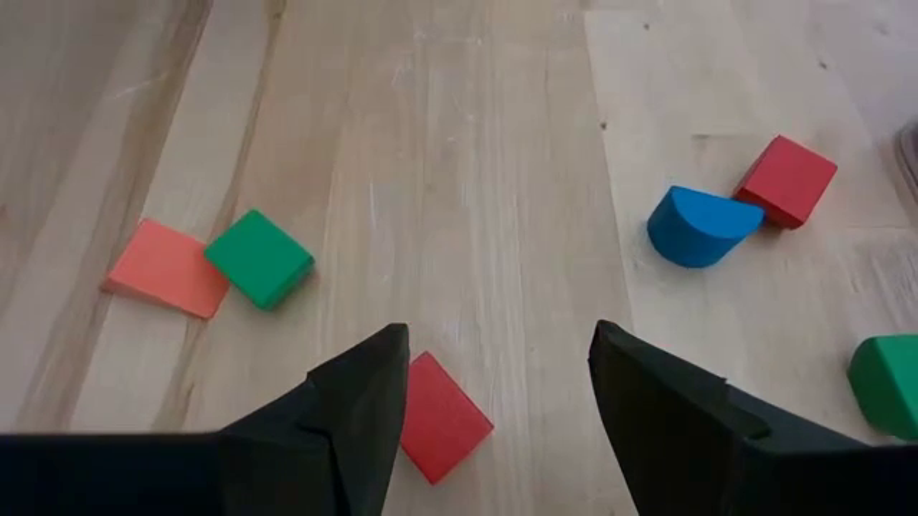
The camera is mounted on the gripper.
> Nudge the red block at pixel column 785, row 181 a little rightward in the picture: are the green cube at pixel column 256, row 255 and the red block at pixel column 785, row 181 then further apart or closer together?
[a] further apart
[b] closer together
a
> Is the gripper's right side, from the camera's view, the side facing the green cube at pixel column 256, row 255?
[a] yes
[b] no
b
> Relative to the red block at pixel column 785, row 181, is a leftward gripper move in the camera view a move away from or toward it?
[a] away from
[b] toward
a
